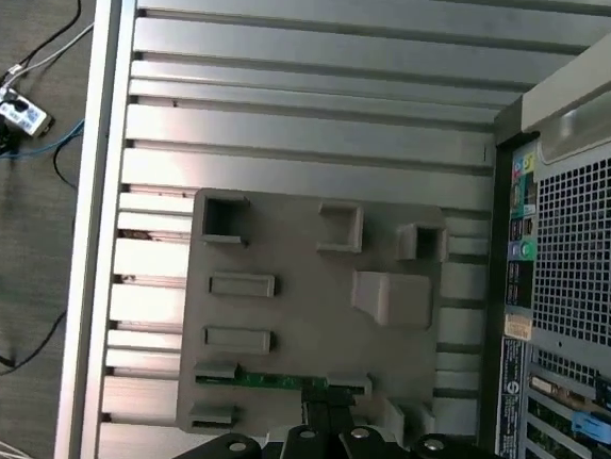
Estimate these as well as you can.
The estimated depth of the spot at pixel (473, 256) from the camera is 37.5 cm.
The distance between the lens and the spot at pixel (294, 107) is 37.8 cm.
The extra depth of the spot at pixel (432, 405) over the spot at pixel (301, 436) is 24.9 cm.
